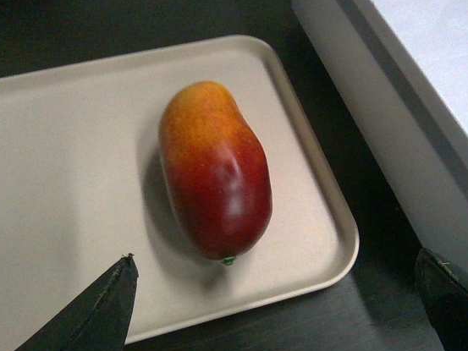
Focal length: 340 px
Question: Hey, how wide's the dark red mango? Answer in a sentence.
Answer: Width-wise, the dark red mango comes in at 5.7 cm.

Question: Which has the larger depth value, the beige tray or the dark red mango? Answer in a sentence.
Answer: Looking at the beige tray and the dark red mango, the one further back is the beige tray.

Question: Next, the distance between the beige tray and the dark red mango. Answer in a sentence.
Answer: As the crow flies, the beige tray to the dark red mango is 13.7 cm.

